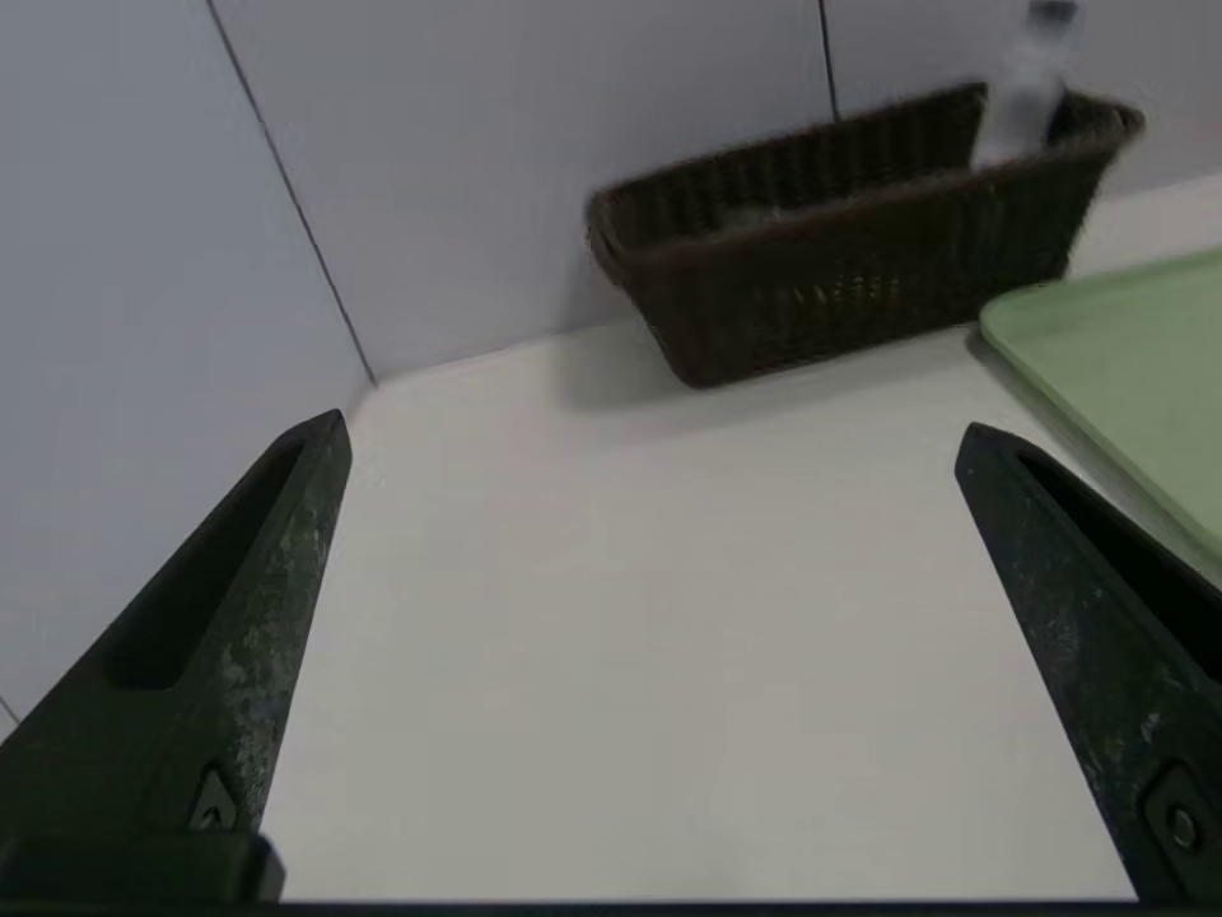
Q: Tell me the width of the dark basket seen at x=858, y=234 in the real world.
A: 10.0 inches, roughly.
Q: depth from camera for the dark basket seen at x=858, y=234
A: 16.9 inches, roughly.
